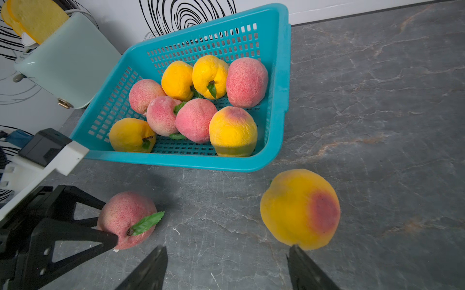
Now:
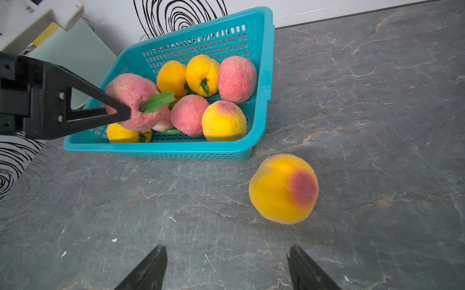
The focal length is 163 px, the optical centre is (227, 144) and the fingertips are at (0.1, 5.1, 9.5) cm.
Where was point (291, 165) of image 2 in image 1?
[310, 185]
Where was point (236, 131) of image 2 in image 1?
[246, 141]
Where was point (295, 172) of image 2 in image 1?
[315, 194]
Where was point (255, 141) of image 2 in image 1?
[270, 160]
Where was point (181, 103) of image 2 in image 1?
[186, 108]
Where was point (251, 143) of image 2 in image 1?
[265, 162]
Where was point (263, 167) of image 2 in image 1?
[277, 184]
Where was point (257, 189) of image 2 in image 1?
[271, 209]
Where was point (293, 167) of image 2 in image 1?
[313, 188]
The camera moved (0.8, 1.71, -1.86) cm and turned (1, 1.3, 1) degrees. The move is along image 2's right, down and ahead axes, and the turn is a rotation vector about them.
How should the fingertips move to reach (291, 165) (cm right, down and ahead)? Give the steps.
Same point in image 1: (310, 185)
Lens distortion: small
Corrected for the turn = (310, 185) rotated by (-1, -1.3, -1) degrees = (306, 186)
Parallax in y = 186 - 165 = 21 px
Pixels from centre = 186 - 144 = 42 px
Depth = (focal length · move down - pixels from centre · move ahead) / parallax = (163 · 1.71 - 42 · (-1.86)) / 21 = (278.73 - (-78.12)) / 21 = 356.85 / 21 = 17.0 cm
Right of the camera ≈ 6.7 cm
Down from the camera ≈ 2.0 cm
From the fingertips = (right, down, depth) - fingertips = (6.7, 2.0, 17.0) - (0.1, 5.1, 9.5) = (6.6, -3.1, 7.5) cm
Would closing now pinch that exact spot? no
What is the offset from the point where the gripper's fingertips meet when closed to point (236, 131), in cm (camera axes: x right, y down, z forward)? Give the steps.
Same point in image 1: (246, 141)
Lens distortion: small, but non-square pixels can throw off triangulation
Estimated depth ≈ 23.8 cm
Right of the camera = (x - centre x) · depth / focal length = (236 - 227) · 23.8 / 163 = 1.3 cm
Down from the camera = (y - centre y) · depth / focal length = (131 - 144) · 23.8 / 163 = -1.9 cm
From the fingertips = (right, down, depth) - fingertips = (1.3, -1.9, 23.8) - (0.1, 5.1, 9.5) = (1.2, -7.0, 14.3) cm
Would closing now pinch that exact spot? no
